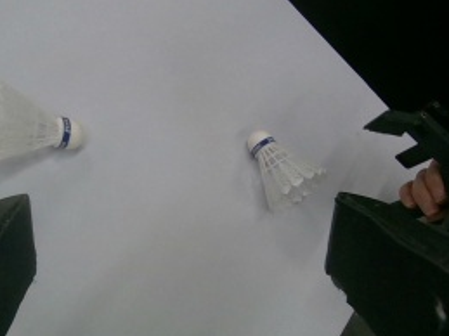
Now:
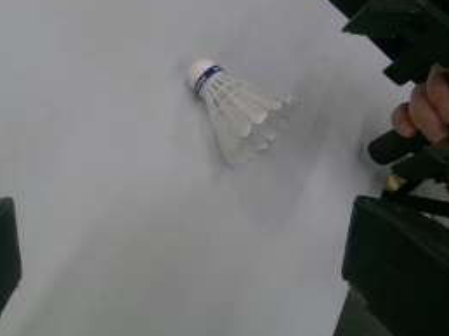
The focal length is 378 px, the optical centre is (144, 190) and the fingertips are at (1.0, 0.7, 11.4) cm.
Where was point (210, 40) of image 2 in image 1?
[268, 113]
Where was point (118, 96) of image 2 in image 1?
[197, 151]
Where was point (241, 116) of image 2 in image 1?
[284, 178]
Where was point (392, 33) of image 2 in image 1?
[401, 134]
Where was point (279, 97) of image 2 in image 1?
[313, 169]
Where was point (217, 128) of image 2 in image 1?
[265, 182]
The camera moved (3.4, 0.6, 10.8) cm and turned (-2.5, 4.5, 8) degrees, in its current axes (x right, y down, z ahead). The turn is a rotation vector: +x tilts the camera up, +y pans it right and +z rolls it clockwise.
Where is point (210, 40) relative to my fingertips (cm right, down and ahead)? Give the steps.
Same point in image 1: (268, 113)
Lens distortion: small
Without the rotation = (268, 113) rotated by (2.5, -4.5, -8) degrees = (224, 83)
Shift in y = 83 - 40 = 43 px
Pixels from centre = 83 - 190 = -107 px
Depth = (focal length · move down - pixels from centre · move ahead) / shift = (378 · 0.6 - (-107) · 10.8) / 43 = (226.8 - (-1155.6)) / 43 = 1382.4 / 43 = 32.1 cm
Right of the camera ≈ 5.7 cm
Down from the camera ≈ -12.9 cm
Offset = (right, down, depth) - fingertips = (5.7, -12.9, 32.1) - (1.0, 0.7, 11.4) = (4.7, -13.6, 20.7) cm
Between the fingers? no
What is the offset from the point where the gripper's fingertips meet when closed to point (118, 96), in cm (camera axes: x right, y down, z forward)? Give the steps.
Same point in image 1: (197, 151)
Lens distortion: small
Without the rotation = (197, 151) rotated by (2.5, -4.5, -8) degrees = (160, 130)
Shift in x = 160 - 118 = 42 px
Pixels from centre = 160 - 144 = 16 px
Depth = (focal length · move right - pixels from centre · move ahead) / shift = (378 · 3.4 - 16 · 10.8) / 42 = (1285.2 - 172.8) / 42 = 1112.4 / 42 = 26.5 cm
Right of the camera = (x - centre x) · depth / focal length = (118 - 144) · 26.5 / 378 = -1.8 cm
Down from the camera = (y - centre y) · depth / focal length = (96 - 190) · 26.5 / 378 = -6.6 cm
Offset = (right, down, depth) - fingertips = (-1.8, -6.6, 26.5) - (1.0, 0.7, 11.4) = (-2.8, -7.3, 15.1) cm
Between the fingers? no
